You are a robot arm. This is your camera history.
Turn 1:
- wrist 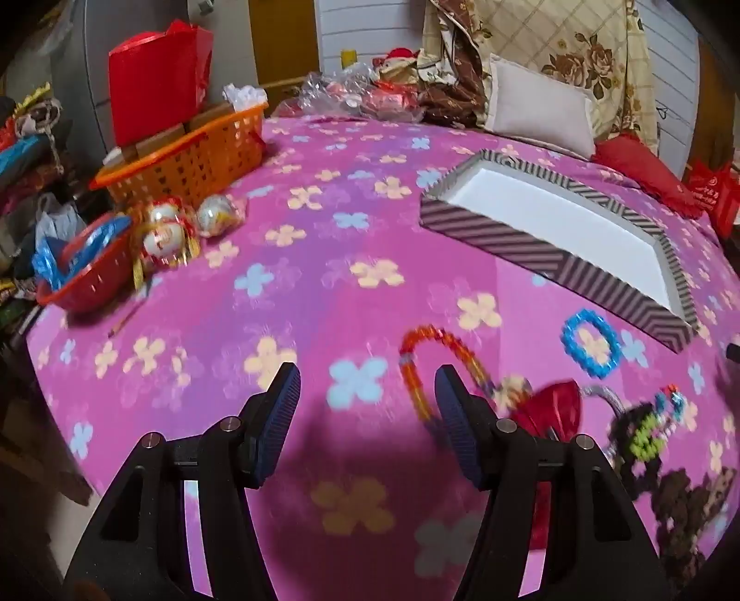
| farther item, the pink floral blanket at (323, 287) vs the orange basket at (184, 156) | The orange basket |
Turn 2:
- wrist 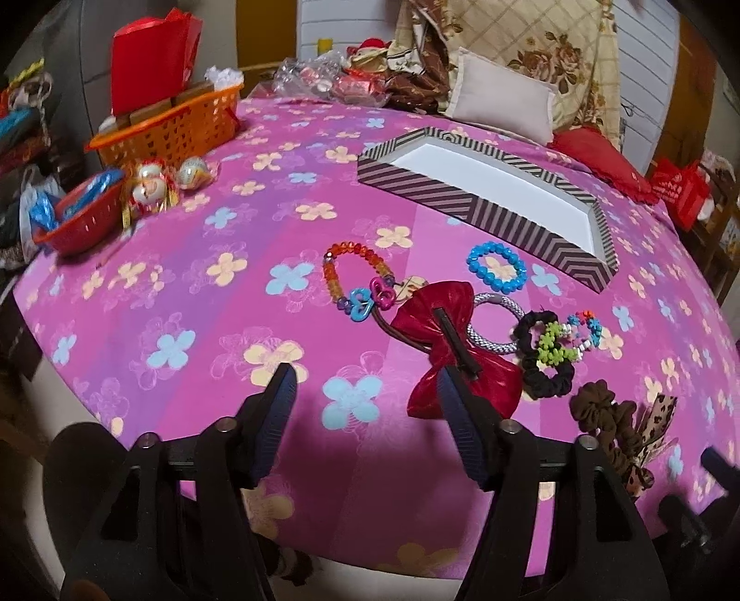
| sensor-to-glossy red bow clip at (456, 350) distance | 16.9 centimetres |
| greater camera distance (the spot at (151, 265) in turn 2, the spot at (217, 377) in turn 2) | The spot at (151, 265) in turn 2 |
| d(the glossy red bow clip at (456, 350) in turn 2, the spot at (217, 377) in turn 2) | 15.5 centimetres |
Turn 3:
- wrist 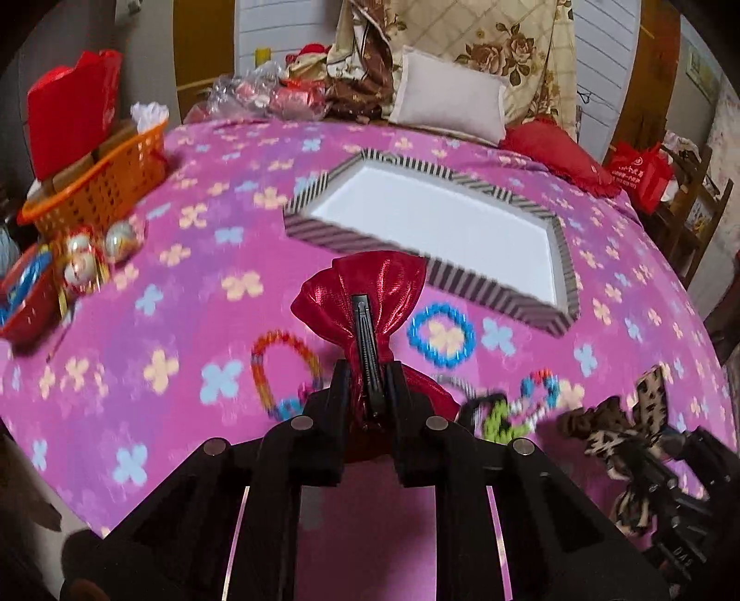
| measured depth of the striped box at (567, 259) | 29.0 centimetres |
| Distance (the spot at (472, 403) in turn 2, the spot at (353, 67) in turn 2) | 115.8 centimetres |
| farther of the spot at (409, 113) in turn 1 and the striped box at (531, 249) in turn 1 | The spot at (409, 113) in turn 1 |
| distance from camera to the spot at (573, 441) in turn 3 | 17.8 centimetres |
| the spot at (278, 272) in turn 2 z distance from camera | 23.0 centimetres |
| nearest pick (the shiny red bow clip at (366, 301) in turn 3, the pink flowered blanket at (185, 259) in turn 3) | The shiny red bow clip |
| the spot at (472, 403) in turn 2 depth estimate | 8.8 centimetres |
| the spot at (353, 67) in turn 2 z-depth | 79.6 centimetres |
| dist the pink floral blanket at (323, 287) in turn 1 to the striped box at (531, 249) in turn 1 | 18.6 centimetres |
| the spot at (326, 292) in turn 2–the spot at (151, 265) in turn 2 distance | 19.4 centimetres |
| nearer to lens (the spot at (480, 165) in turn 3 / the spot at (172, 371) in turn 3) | The spot at (172, 371) in turn 3 |
